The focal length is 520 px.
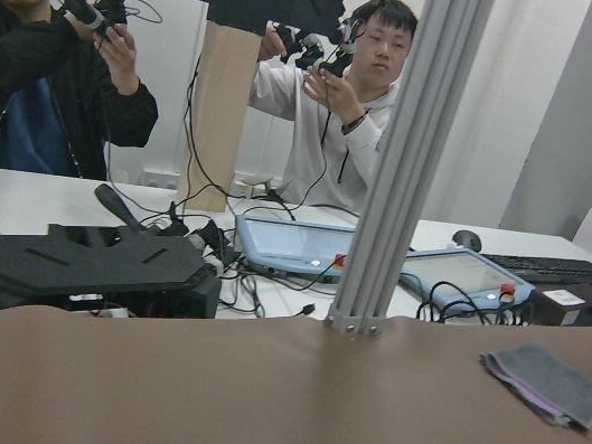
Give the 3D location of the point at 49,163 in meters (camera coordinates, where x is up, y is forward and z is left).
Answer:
(0.161, 1.451, 0.679)

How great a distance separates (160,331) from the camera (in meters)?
0.540

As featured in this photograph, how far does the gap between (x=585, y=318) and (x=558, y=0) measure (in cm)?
174.3

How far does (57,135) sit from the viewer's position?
1442 millimetres

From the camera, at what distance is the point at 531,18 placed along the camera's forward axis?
2.327m

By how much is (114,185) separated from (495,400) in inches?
35.44

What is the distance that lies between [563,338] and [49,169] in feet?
4.320

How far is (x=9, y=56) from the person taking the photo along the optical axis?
1194mm

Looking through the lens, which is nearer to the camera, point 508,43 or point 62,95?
point 62,95

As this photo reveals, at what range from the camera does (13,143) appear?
1405mm

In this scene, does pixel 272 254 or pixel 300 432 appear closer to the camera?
pixel 300 432

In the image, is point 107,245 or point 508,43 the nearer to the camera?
point 107,245

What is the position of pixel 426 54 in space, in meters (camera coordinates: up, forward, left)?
(0.167, 0.512, -0.130)

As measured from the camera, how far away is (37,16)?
134.9cm

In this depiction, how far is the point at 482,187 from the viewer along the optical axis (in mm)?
2516

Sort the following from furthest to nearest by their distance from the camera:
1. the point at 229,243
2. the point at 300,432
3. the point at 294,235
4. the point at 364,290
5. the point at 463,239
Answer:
the point at 463,239 → the point at 294,235 → the point at 229,243 → the point at 364,290 → the point at 300,432

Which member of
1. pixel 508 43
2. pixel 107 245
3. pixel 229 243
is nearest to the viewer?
pixel 107 245

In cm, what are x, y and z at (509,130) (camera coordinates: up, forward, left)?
(42.8, 240.2, -99.7)

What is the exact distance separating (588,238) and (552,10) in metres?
1.039

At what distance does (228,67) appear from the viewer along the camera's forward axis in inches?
41.38

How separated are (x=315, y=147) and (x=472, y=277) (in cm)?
59.9

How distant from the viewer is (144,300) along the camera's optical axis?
24.81 inches

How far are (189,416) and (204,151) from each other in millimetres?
738
